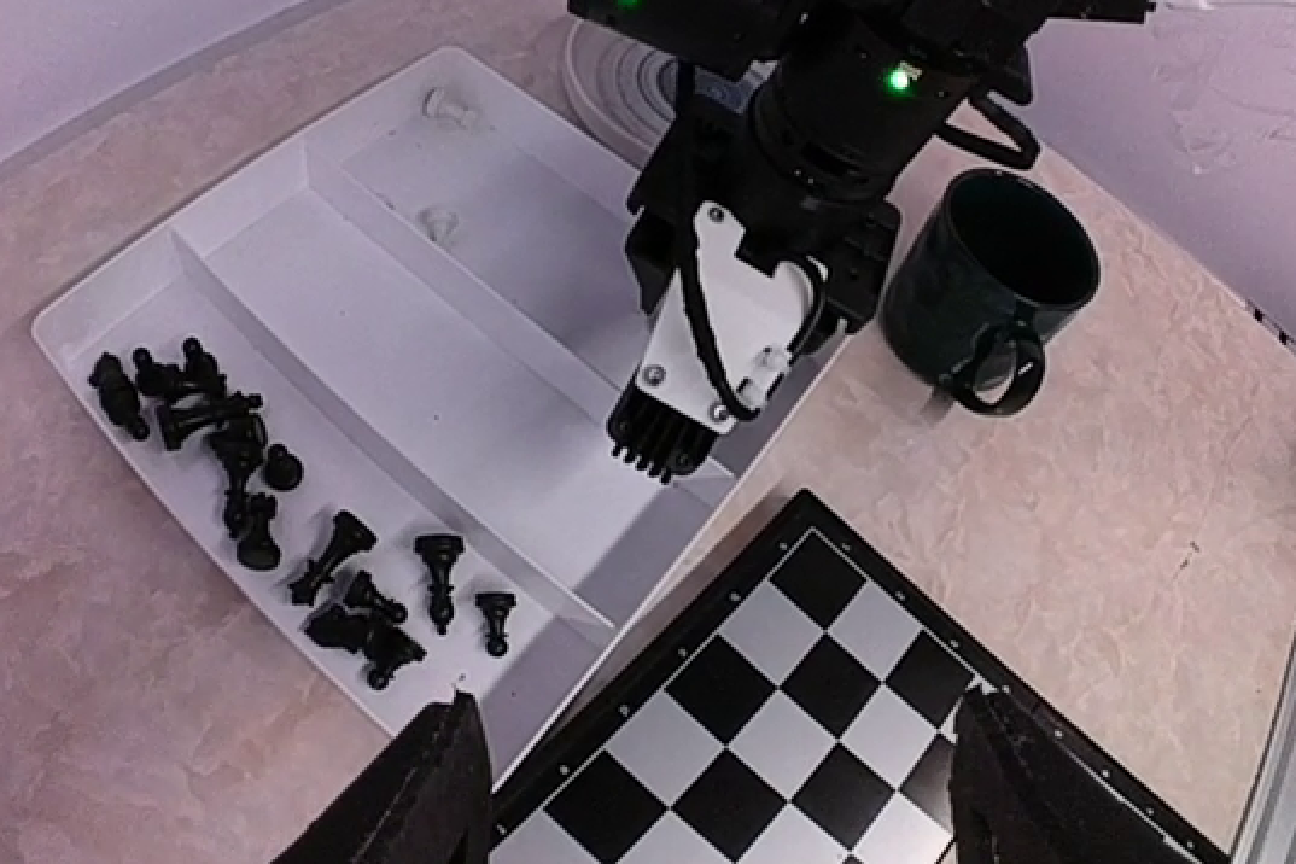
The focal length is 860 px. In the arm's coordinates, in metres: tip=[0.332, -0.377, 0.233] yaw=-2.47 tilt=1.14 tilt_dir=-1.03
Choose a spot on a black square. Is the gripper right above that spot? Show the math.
Black square: pixel (604, 807)
Where the gripper would land: (558, 834)
Gap right in the image: about 0.015 m
Gap up in the image: about 0.011 m
Image right, in the arm's axes = (cos(yaw), sin(yaw)) = (cos(-2.47), sin(-2.47)) = (-0.783, -0.622)
Image up, in the arm's axes = (-sin(yaw), cos(yaw)) = (0.622, -0.783)
Move = gap right * image right + gap up * image up = 0.015 * (-0.783, -0.622) + 0.011 * (0.622, -0.783) = (-0.005, -0.018) m
New position = tip + move = (0.332, -0.377) + (-0.005, -0.018) = (0.327, -0.395) m
Distance to move = sqrt((-0.005)^2 + (-0.018)^2) = 0.019 m
Lined up (within 0.02 m)? 0.019 < 0.02, so yes
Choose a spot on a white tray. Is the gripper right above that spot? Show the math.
White tray: pixel (406, 276)
Where the gripper would land: (558, 834)
Gap right in the image: about -0.090 m
Gap up in the image: about 0.236 m
Image right, in the arm's axes = (cos(yaw), sin(yaw)) = (cos(-2.47), sin(-2.47)) = (-0.783, -0.622)
Image up, in the arm's axes = (-sin(yaw), cos(yaw)) = (0.622, -0.783)
Move = gap right * image right + gap up * image up = -0.090 * (-0.783, -0.622) + 0.236 * (0.622, -0.783) = (0.217, -0.129) m
New position = tip + move = (0.332, -0.377) + (0.217, -0.129) = (0.549, -0.506) m
Distance to move = sqrt(0.217^2 + (-0.129)^2) = 0.252 m
Lined up (within 0.02 m)? 0.252 >= 0.02, so no
